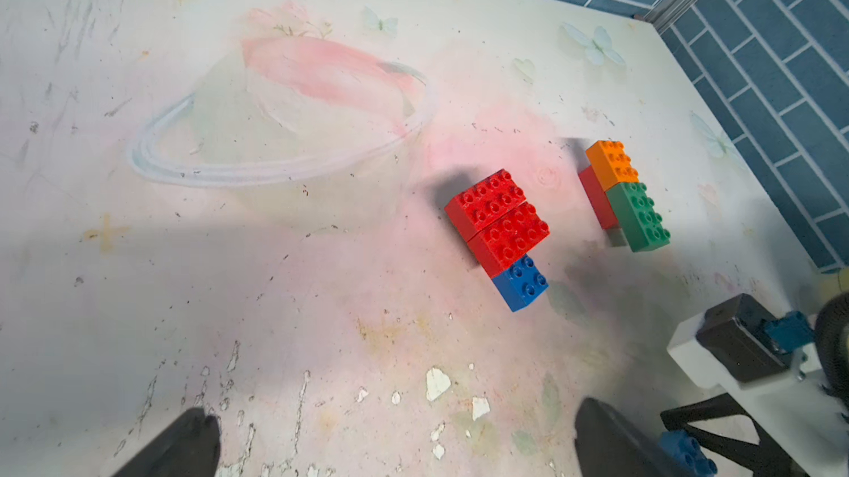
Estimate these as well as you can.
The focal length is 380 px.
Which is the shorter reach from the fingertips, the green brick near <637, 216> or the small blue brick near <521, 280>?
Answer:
small blue brick
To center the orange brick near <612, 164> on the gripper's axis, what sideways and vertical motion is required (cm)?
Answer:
21.7 to the right; 5.9 down
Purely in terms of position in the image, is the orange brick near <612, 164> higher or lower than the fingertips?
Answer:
higher
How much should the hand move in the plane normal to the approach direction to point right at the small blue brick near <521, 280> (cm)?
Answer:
9.6 to the right; 10.0 down
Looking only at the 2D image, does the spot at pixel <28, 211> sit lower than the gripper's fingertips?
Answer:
no
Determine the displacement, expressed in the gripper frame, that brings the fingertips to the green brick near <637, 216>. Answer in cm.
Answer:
23.0 to the right; 9.2 down; 25.1 forward
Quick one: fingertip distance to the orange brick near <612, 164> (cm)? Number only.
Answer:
36.8
